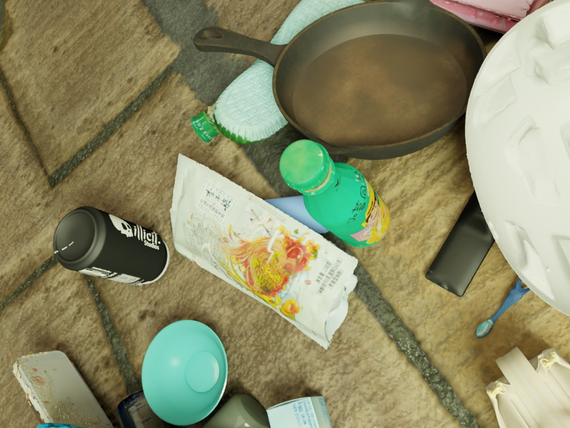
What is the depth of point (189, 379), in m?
0.65
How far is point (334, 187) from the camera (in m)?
0.53
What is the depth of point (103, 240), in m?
0.67
